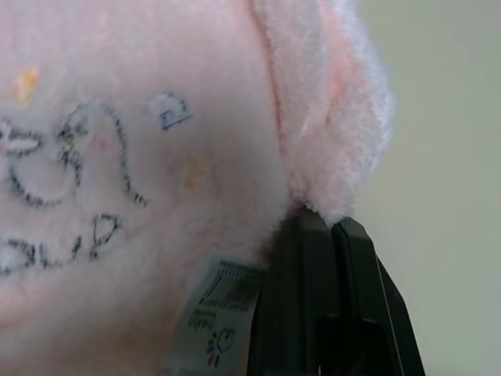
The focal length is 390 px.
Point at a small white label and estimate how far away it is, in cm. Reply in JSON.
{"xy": [211, 341], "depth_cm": 15.7}
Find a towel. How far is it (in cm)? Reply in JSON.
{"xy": [171, 100], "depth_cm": 16.2}
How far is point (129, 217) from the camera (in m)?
0.15
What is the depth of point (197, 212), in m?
0.16
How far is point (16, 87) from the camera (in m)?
0.15
